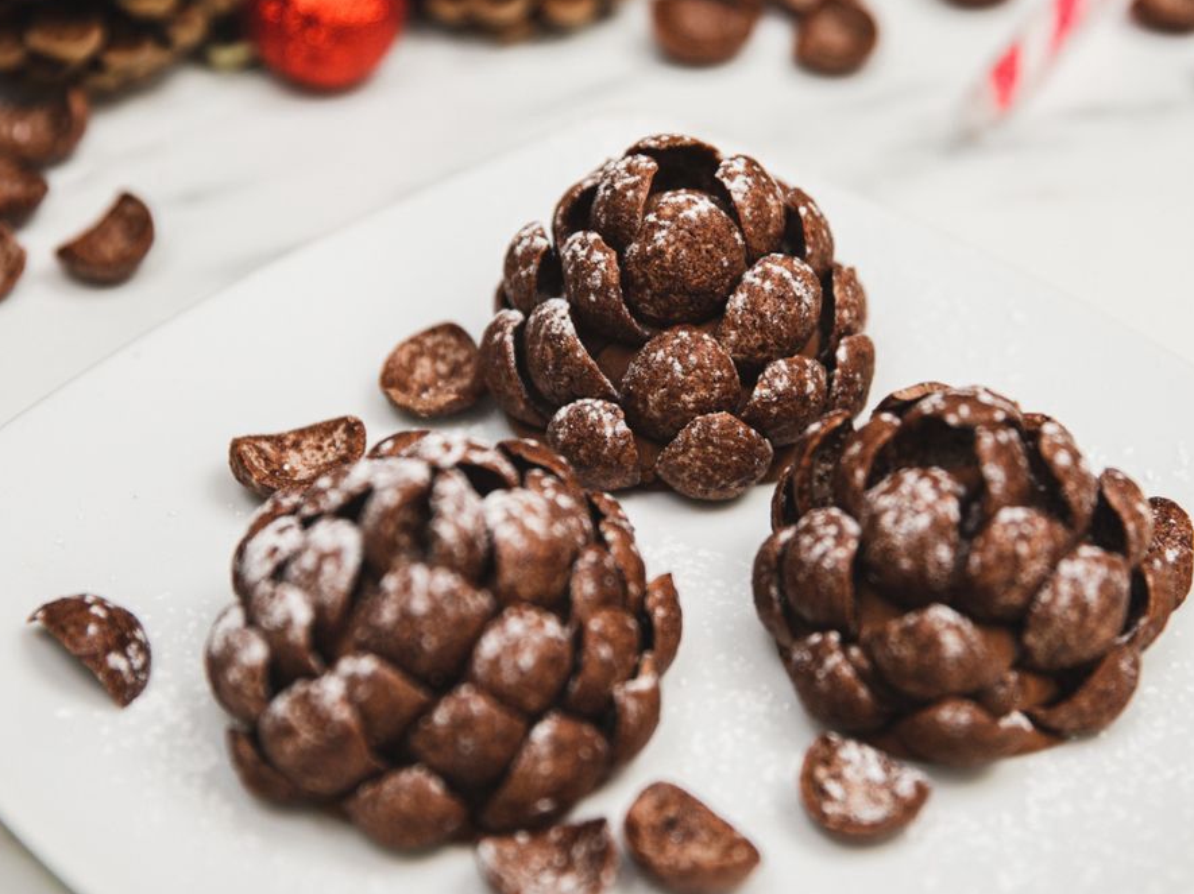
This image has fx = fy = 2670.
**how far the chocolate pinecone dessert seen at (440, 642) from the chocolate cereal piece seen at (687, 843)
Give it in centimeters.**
roughly 4.3 cm

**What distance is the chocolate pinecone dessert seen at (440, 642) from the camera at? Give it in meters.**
Approximately 0.354 m.

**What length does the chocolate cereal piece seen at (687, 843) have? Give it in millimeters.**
I'd put the chocolate cereal piece seen at (687, 843) at 18 mm.

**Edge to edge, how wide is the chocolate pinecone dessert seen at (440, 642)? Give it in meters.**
It measures about 0.064 m.

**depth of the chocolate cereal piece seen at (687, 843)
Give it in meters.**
0.359 m or so.

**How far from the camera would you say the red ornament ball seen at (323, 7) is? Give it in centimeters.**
Looks like 50.4 cm.

